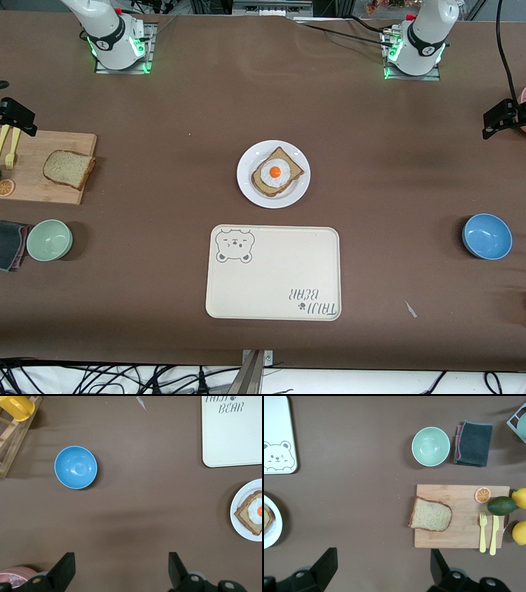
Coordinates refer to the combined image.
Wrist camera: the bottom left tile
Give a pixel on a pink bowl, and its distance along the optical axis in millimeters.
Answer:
(14, 576), 532 millimeters

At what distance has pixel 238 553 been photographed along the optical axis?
0.586 metres

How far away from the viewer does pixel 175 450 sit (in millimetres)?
542

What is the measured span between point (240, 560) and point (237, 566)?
2.7cm

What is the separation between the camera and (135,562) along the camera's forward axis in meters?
0.585

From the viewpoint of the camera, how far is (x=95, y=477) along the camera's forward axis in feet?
1.669

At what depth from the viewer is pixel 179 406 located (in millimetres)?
525

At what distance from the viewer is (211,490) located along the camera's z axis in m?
0.559

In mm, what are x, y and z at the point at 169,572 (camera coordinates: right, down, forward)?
(34, 70, 143)

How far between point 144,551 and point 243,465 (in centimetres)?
46.6

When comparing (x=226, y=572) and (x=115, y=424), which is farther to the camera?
(x=226, y=572)

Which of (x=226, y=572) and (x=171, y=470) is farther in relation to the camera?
(x=226, y=572)

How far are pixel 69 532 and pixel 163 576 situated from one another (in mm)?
383

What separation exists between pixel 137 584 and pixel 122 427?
0.573m

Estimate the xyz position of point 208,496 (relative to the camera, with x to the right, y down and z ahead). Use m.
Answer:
(0.270, 0.003, 0.561)

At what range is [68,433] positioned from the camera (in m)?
0.532

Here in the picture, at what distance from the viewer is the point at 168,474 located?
55.1 centimetres

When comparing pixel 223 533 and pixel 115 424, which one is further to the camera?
pixel 223 533
